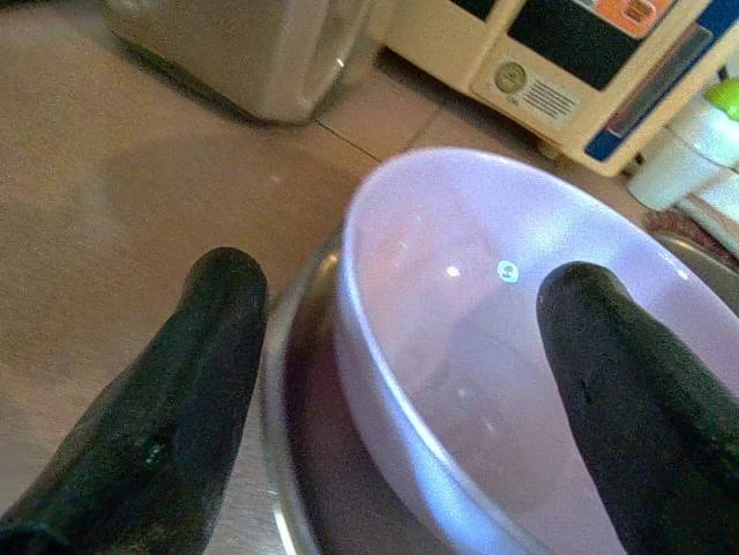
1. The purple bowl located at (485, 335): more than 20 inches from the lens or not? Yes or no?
no
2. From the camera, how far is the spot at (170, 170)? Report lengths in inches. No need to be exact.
8 inches, roughly.
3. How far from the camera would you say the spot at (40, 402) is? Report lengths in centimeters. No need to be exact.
Somewhere near 12 centimeters.
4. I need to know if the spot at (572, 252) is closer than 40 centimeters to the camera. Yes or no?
yes
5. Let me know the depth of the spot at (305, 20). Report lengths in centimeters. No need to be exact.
Approximately 19 centimeters.
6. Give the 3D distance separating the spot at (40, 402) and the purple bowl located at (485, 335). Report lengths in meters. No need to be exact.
Somewhere around 0.14 meters.
